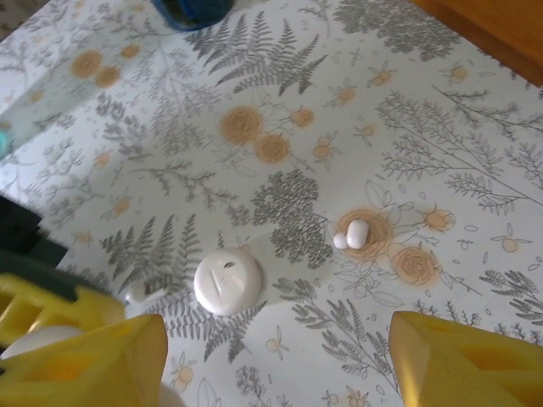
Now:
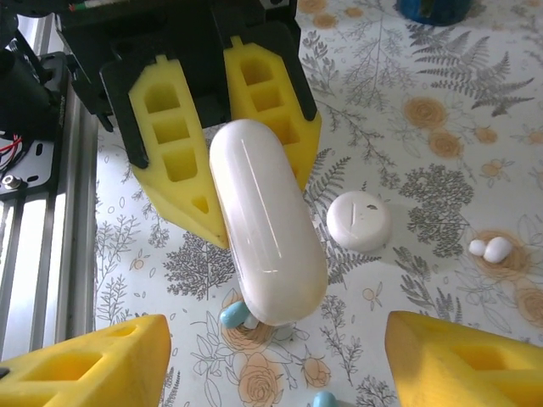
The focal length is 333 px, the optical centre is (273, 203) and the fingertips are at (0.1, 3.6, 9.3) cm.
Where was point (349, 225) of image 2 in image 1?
[218, 297]
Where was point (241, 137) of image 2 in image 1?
out of view
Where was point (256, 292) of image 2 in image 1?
out of view
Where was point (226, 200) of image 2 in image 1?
out of view
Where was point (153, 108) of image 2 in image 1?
out of view
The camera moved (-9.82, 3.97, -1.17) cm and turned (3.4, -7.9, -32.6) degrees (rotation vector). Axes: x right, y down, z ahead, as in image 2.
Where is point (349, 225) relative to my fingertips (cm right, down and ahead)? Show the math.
Match in image 1: (218, 297)
Lens distortion: small
Without the rotation = (218, 297) rotated by (-3.4, 7.9, 32.6) degrees = (215, 283)
Shift in x = 215 - 349 = -134 px
Pixels from centre = 215 - 273 = -58 px
Depth = (focal length * move right - pixels from centre * move ahead) / shift = (333 * (-9.82) - (-58) * (-1.17)) / (-134) = (-3270.06 - 67.86) / (-134) = -3337.92 / (-134) = 24.9 cm
Right of the camera = (x - centre x) * depth / focal length = (349 - 273) * 24.9 / 333 = 5.7 cm
Down from the camera = (y - centre y) * depth / focal length = (225 - 203) * 24.9 / 333 = 1.6 cm
From the fingertips = (right, down, depth) - fingertips = (5.7, 1.6, 24.9) - (0.1, 3.6, 9.3) = (5.6, -2.0, 15.6) cm
Between the fingers? no
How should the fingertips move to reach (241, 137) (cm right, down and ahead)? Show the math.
Match in image 1: out of view, so can't triangulate
Depth by eye: about 9.3 cm
Right of the camera = (x - centre x) * depth / focal length = (241 - 273) * 9.3 / 333 = -0.9 cm
Down from the camera = (y - centre y) * depth / focal length = (137 - 203) * 9.3 / 333 = -1.8 cm
From the fingertips = (right, down, depth) - fingertips = (-0.9, -1.8, 9.3) - (0.1, 3.6, 9.3) = (-1.0, -5.4, 0.0) cm
Between the fingers? no
